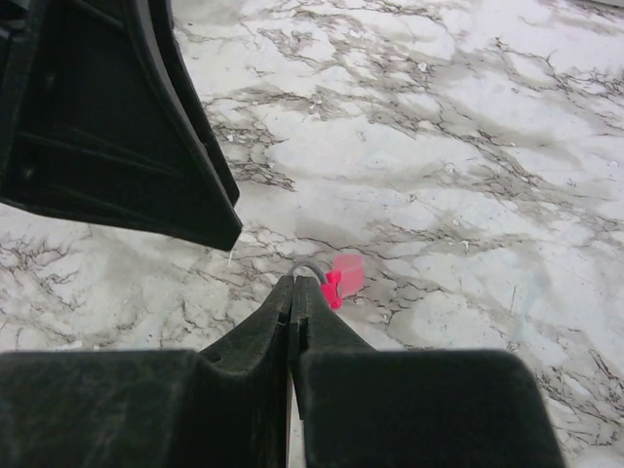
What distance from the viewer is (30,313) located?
328mm

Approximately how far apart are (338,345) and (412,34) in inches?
16.24

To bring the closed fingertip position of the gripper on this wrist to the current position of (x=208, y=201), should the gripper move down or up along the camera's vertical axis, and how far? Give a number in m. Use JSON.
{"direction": "up", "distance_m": 0.031}

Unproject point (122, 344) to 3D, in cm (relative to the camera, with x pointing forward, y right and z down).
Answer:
(30.7, -15.4, 8.8)

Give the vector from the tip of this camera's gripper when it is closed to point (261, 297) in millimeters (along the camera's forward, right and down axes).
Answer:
(159, -35, 32)

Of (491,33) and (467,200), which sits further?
(491,33)

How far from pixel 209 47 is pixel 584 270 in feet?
1.41

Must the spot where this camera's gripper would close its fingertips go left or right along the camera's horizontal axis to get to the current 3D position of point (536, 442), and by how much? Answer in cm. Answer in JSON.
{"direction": "right", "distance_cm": 2.5}

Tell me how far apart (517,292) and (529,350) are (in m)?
0.04

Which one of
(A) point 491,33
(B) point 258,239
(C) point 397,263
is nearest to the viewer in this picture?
(C) point 397,263

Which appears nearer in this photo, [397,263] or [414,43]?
[397,263]

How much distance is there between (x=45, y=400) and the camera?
32 millimetres

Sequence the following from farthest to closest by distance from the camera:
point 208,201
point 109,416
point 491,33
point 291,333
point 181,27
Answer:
point 181,27 > point 491,33 > point 208,201 > point 291,333 > point 109,416

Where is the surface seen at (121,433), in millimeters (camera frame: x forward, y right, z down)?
(31, -16, 16)

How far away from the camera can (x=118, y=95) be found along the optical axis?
0.12m

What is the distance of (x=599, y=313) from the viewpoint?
0.27 m

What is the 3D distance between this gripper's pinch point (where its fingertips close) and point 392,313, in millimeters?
162

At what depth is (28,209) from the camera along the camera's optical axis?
0.12 meters

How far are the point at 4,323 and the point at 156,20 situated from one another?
319 millimetres

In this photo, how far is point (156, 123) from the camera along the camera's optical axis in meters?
0.12

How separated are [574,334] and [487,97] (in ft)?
0.73

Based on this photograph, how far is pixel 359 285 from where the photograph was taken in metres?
0.30

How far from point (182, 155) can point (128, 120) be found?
2.0 cm

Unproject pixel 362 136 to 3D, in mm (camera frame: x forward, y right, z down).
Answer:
(359, 45, -92)

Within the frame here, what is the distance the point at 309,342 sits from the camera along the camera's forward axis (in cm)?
8.4

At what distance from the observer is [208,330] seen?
0.996 ft
